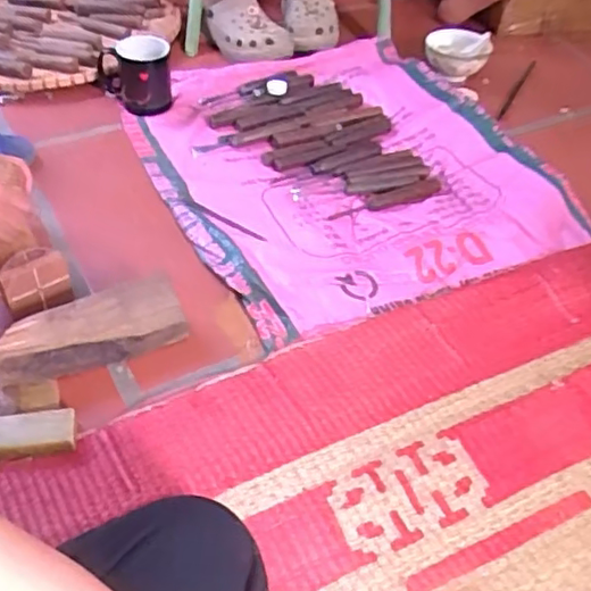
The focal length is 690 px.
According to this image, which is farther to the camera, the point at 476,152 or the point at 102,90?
the point at 102,90

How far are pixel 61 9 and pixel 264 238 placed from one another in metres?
0.700

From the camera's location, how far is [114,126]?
1018 mm

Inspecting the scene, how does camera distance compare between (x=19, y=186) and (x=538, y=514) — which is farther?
(x=19, y=186)

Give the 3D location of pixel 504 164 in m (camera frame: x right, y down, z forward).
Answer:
(0.279, -0.177, 0.950)

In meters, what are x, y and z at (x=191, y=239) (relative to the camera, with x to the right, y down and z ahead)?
(-0.130, -0.070, 0.849)

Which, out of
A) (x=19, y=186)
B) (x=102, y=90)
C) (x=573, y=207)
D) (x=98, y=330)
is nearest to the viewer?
(x=98, y=330)

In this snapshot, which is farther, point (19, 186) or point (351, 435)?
point (19, 186)

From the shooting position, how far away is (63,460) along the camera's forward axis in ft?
2.062

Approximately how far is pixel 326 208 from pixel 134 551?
56.6 cm

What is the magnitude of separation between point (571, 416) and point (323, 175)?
45.0 cm

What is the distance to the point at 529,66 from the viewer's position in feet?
3.748

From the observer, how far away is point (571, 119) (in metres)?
1.095

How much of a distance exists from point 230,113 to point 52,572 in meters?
0.824

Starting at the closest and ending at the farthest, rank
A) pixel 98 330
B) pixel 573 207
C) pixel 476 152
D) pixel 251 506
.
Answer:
pixel 251 506
pixel 98 330
pixel 573 207
pixel 476 152

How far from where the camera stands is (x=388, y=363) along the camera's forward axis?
72.1 cm

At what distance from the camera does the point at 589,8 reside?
1.243m

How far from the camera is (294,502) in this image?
2.020ft

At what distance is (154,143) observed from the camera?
100.6 centimetres

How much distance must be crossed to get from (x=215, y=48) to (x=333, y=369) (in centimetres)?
71.6

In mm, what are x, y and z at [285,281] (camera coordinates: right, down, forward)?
(-12, -16, 799)

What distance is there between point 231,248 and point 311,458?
29.1cm

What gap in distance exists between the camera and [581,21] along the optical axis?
126.3 cm
